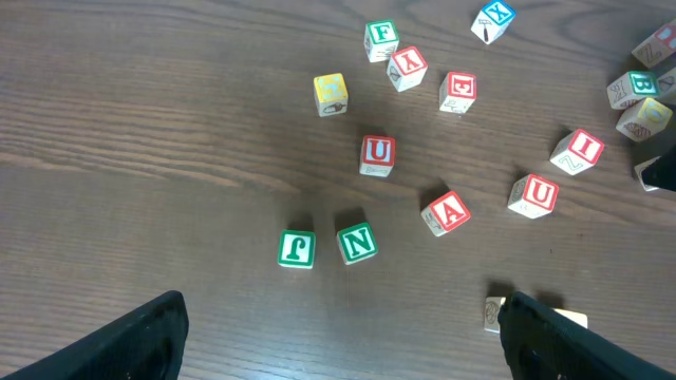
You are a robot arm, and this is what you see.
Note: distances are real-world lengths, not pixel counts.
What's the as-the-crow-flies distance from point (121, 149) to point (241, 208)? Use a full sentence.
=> In the real scene, point (121, 149) and point (241, 208) are separated by 14.2cm, point to point.
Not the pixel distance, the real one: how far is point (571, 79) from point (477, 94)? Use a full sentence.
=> In the real scene, point (571, 79) and point (477, 94) are separated by 12.0cm, point to point.
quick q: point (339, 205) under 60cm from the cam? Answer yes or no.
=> Yes
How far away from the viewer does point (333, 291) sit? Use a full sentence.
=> Point (333, 291) sits 32.1cm from the camera.
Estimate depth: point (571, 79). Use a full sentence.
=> From the viewpoint of this photo, point (571, 79) is 40.2cm away.
